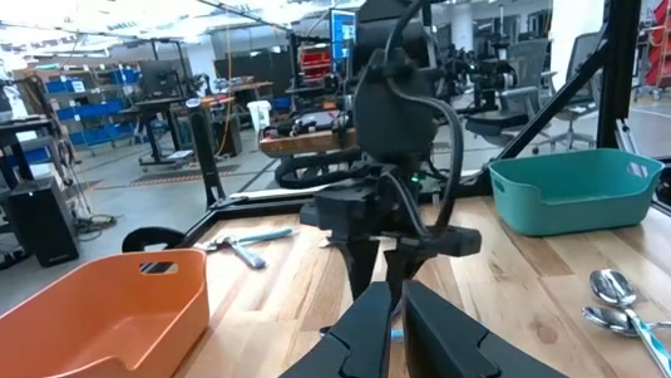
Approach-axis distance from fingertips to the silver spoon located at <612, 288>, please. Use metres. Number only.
0.255

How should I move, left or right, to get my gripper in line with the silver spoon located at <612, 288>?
right

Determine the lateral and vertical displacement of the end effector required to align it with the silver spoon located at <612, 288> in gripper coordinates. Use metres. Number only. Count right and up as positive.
(0.233, -0.132)

